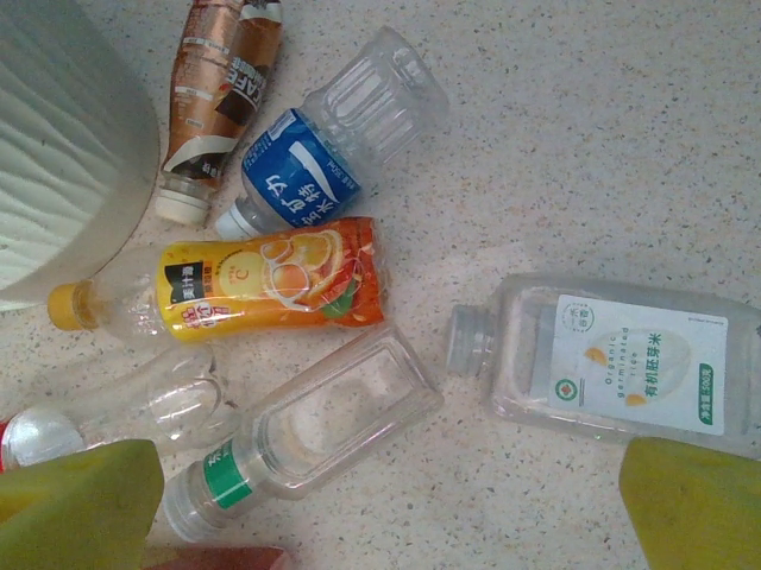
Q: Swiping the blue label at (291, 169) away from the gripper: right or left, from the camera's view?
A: Left.
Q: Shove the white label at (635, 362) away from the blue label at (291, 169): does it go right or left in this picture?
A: Right.
